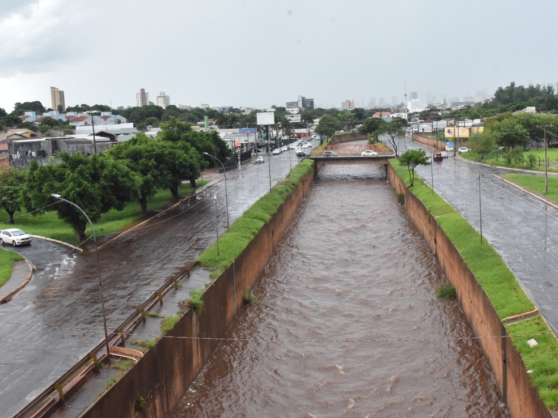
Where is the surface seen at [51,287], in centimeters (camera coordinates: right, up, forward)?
(-890, -311, 2722)

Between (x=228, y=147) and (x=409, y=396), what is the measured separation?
60476mm

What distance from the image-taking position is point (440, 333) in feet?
80.5

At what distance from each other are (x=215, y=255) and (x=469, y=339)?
11.4 m

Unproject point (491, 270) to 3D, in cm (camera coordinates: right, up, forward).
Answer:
(804, -232, 2450)

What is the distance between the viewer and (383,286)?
30963 mm

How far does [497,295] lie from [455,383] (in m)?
3.31

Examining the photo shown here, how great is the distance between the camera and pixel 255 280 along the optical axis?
3323 cm

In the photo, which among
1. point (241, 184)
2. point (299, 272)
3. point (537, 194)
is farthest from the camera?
point (241, 184)

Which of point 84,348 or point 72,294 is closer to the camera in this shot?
point 84,348

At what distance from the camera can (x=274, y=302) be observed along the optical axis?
29.8 m

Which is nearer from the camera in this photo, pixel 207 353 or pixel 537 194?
pixel 207 353

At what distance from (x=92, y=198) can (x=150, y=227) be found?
247 inches

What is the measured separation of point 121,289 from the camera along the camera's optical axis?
26308mm

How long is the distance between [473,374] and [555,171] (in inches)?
1508

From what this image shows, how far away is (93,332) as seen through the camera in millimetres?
21140

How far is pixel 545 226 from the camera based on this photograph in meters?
33.8

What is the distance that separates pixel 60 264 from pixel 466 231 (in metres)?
19.2

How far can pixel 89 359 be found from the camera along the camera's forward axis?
17.3m

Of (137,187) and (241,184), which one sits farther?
(241,184)

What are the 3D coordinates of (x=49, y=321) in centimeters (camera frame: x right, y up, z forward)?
(-745, -370, 2252)

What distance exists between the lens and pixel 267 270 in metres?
36.0

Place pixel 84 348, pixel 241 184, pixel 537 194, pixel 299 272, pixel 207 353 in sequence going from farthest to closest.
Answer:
pixel 241 184
pixel 537 194
pixel 299 272
pixel 207 353
pixel 84 348
